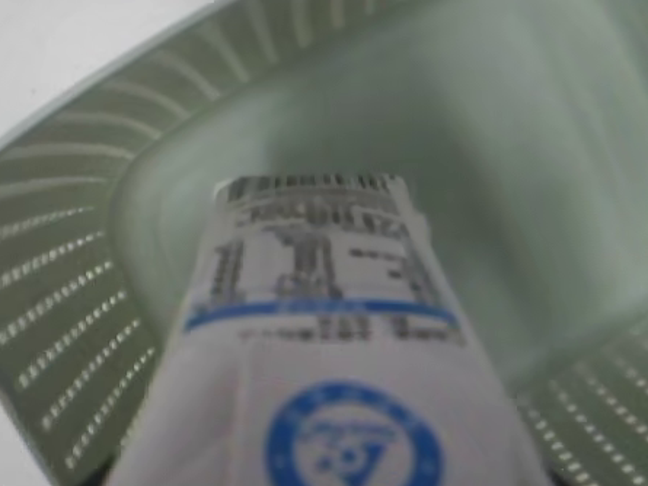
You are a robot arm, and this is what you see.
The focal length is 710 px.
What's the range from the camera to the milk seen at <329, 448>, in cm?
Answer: 6.5 cm.
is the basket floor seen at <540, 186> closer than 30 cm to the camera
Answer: Yes.
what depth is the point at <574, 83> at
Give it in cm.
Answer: 22.9 cm.
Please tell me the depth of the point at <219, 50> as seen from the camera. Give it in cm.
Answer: 17.2 cm.
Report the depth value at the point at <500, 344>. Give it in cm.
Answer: 24.2 cm.
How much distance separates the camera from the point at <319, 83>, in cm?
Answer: 22.0 cm.
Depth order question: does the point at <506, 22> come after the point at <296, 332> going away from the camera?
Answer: Yes.
